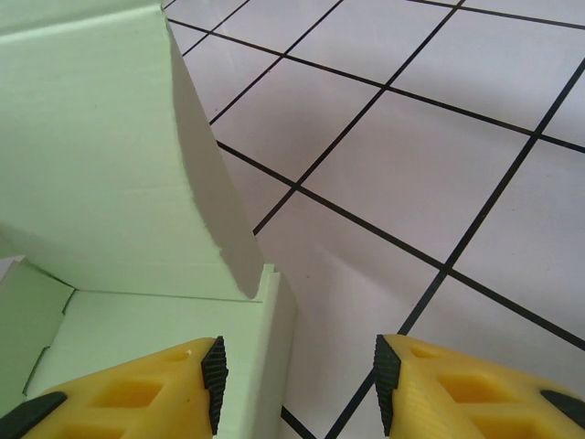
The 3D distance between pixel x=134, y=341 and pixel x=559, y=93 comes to 286 millimeters.
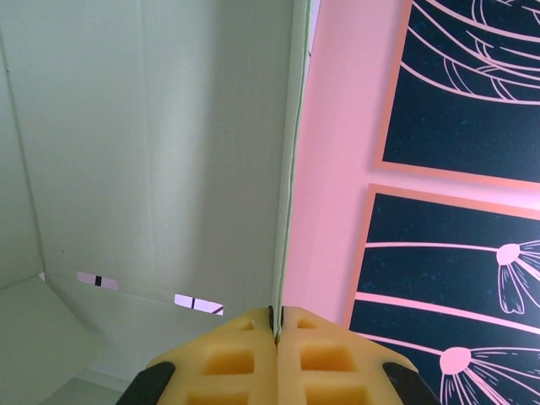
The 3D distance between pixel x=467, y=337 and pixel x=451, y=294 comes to 55 millimeters.
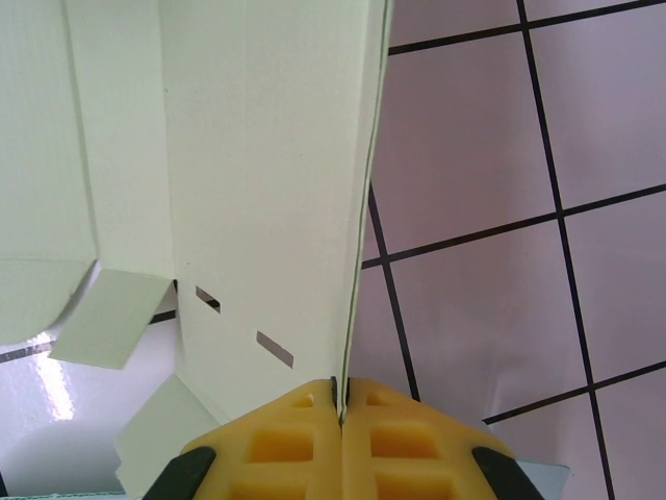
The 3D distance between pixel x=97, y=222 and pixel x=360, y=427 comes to 165 millimeters.
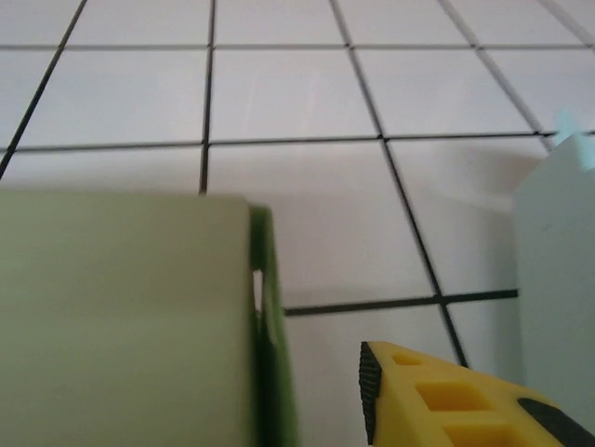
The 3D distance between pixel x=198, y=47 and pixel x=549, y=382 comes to 270 millimeters.
